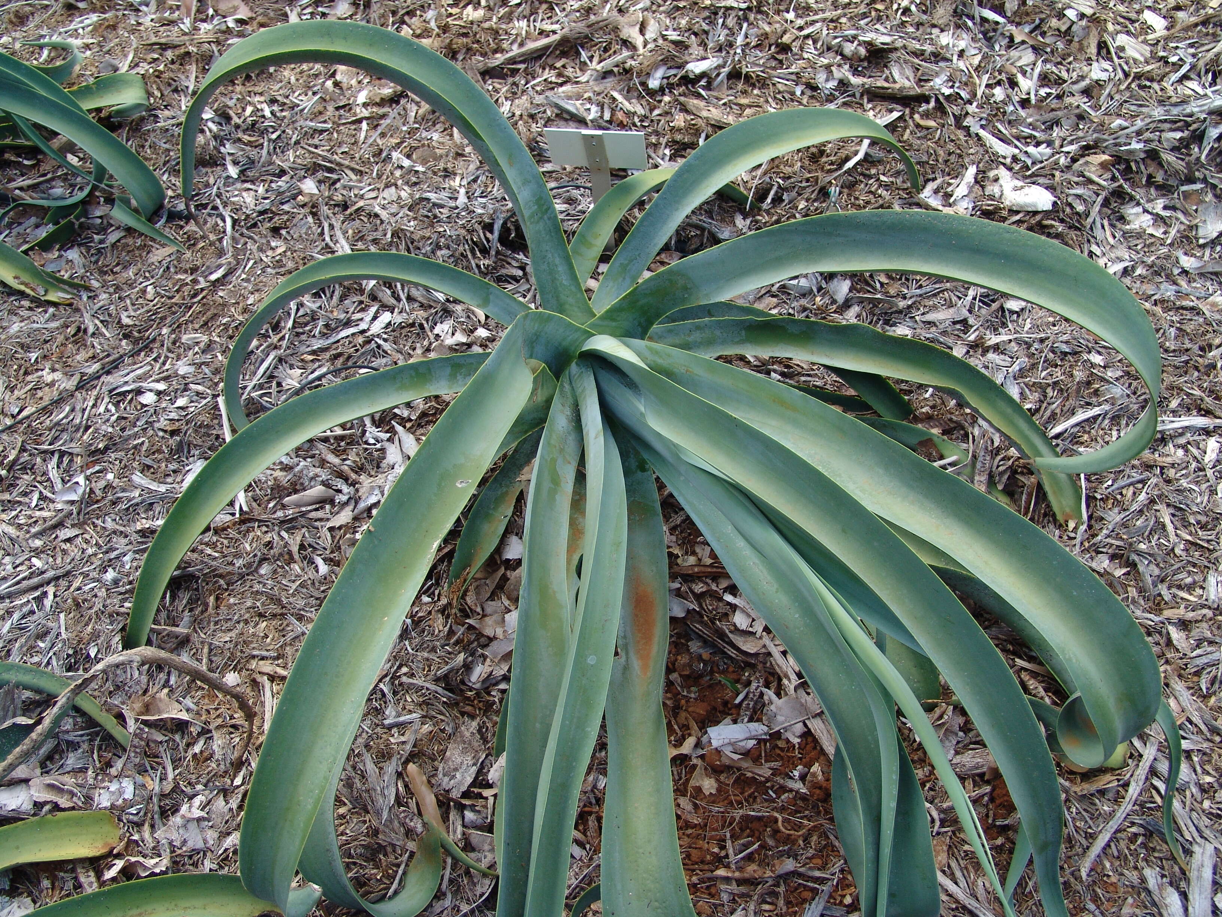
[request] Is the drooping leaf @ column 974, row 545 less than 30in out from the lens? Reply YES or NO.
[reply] YES
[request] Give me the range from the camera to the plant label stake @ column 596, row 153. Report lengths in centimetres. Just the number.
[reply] 107.1
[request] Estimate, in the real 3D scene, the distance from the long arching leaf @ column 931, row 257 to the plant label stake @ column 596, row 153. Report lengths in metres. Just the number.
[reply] 0.434
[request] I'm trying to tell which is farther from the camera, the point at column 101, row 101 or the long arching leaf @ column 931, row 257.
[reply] point at column 101, row 101
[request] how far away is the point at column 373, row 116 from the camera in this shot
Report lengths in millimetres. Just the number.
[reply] 1296
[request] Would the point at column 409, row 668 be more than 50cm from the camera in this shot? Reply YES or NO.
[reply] YES
